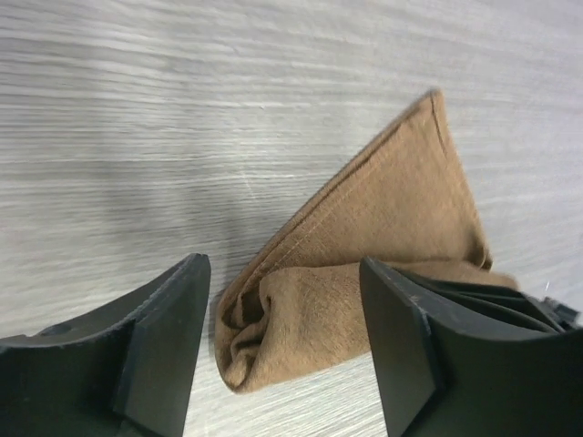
I want to know how far the surface at (363, 130) is from the surface at (419, 217).

3.2 inches

Find the distance between the surface at (414, 201) and the camera.

10.0 inches

Not the pixel distance, the real one: how far is the surface at (464, 279) from the surface at (484, 127)?

4.7 inches

In this picture, how far from the camera is the surface at (419, 217)?

10.2 inches

Which of these is closer to the viewer: the surface at (239, 289) or the surface at (484, 127)?

The surface at (239, 289)

Now find how far the surface at (260, 132) is from the surface at (239, 289).

3.3 inches

Depth to the surface at (363, 130), please.

8.5 inches

